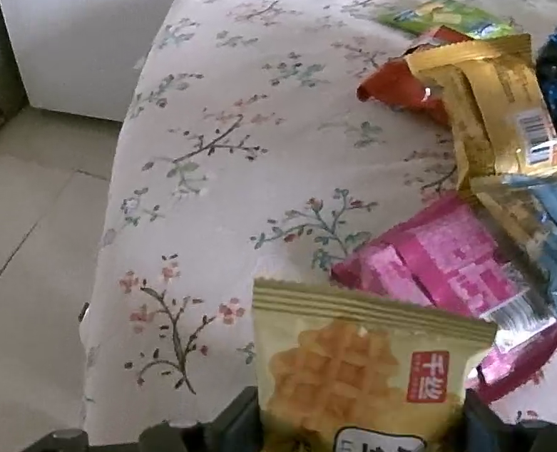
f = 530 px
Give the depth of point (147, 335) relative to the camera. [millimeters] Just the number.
196
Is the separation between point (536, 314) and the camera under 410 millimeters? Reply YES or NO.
YES
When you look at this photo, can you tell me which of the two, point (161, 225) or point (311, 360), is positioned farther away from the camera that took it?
point (161, 225)
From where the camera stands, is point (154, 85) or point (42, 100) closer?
point (154, 85)
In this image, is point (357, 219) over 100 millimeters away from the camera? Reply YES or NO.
YES
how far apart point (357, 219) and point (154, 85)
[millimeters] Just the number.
159
